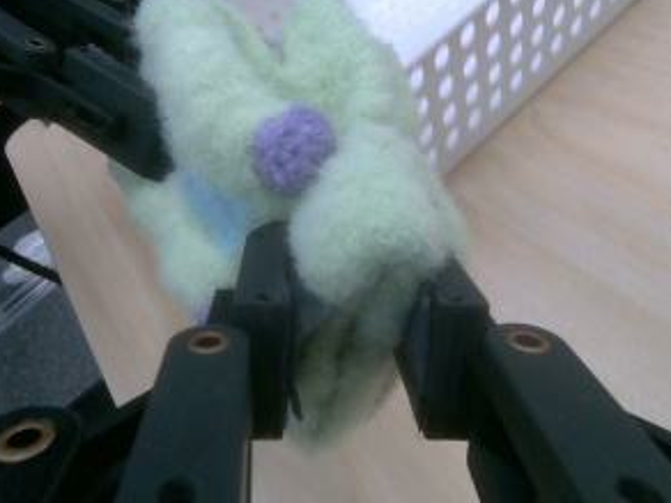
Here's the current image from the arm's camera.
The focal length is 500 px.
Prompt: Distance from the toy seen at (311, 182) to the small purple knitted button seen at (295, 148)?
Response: Approximately 0.6 cm

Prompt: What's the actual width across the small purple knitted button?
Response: Approximately 1.5 cm

